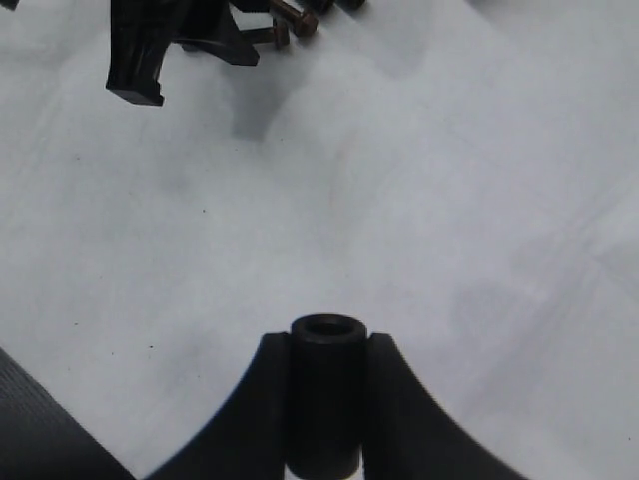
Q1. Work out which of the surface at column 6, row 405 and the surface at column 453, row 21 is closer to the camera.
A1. surface at column 6, row 405

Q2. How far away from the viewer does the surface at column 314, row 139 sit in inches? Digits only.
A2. 13.3

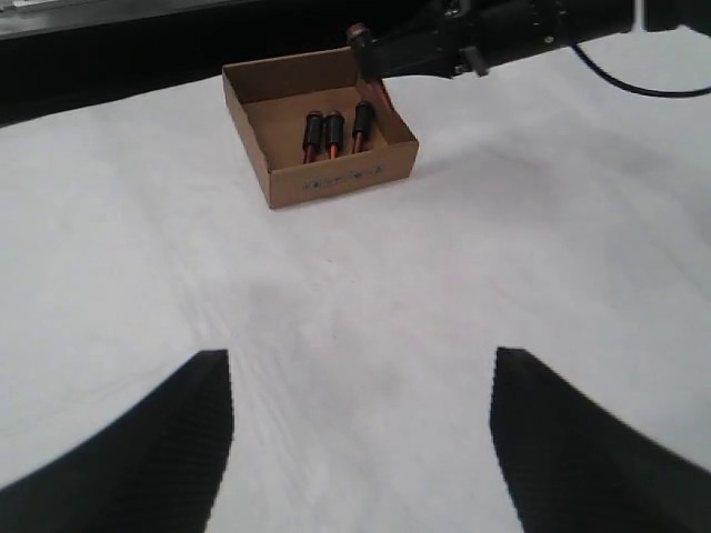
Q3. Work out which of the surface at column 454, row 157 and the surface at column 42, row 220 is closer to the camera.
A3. surface at column 42, row 220

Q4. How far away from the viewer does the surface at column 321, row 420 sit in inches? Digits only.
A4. 16.4

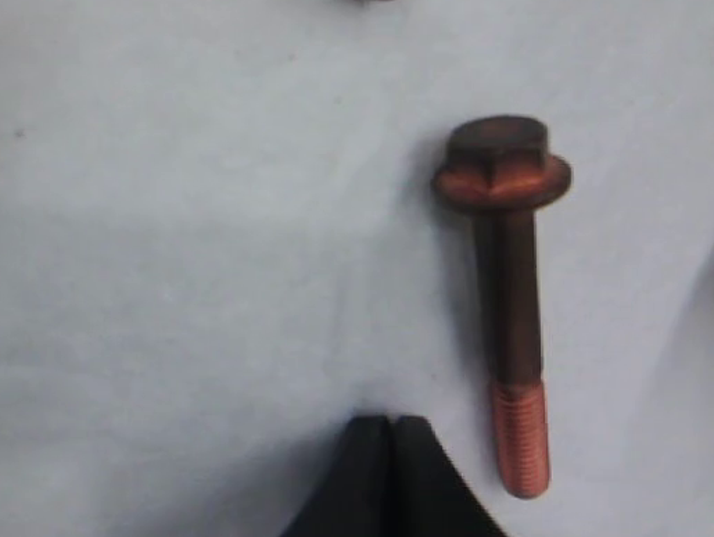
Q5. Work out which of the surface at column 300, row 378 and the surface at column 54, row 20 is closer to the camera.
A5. surface at column 54, row 20

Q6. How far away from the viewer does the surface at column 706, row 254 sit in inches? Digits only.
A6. 5.2

